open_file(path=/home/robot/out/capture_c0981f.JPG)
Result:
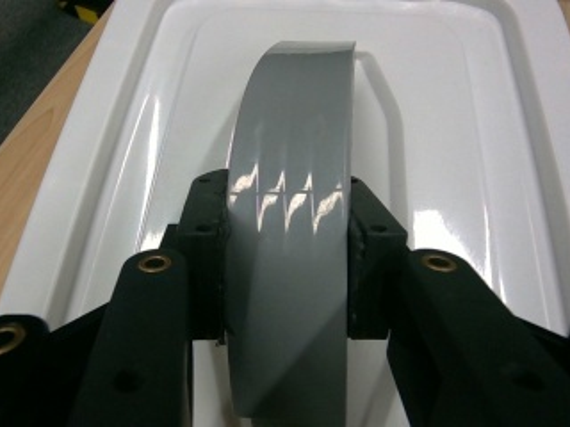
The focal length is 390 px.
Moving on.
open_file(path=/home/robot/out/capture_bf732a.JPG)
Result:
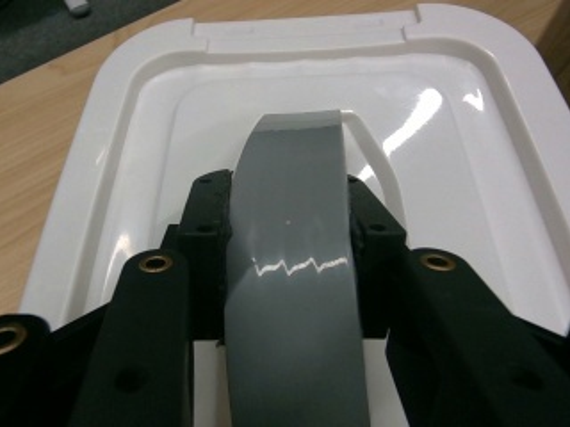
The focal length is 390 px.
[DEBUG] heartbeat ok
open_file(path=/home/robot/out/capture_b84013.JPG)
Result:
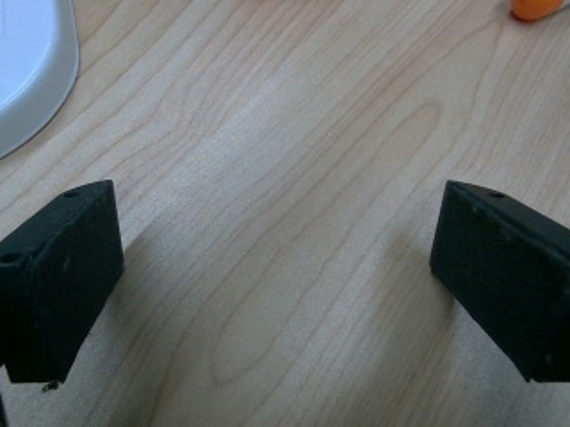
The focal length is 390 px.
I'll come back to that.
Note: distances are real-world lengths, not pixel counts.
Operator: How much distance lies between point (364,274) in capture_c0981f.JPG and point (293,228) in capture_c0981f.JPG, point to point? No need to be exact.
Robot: ~2 cm.
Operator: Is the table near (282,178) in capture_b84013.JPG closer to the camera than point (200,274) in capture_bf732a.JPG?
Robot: Nope.
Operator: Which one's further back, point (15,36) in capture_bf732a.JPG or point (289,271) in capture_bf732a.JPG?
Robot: Point (15,36) in capture_bf732a.JPG.
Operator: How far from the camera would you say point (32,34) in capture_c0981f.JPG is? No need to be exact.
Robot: ~123 cm.
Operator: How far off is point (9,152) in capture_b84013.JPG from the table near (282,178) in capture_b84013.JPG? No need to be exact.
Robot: ~8 cm.
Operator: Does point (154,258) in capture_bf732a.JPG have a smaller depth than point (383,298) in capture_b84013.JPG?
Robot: Yep.
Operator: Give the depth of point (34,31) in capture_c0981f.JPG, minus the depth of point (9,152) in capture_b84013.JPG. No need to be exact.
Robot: 114 cm.
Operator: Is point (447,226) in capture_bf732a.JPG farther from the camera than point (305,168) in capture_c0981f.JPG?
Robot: Yep.
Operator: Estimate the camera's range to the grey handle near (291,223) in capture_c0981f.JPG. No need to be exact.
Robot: ~9 cm.
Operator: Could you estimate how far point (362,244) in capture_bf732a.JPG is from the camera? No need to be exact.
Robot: ~9 cm.
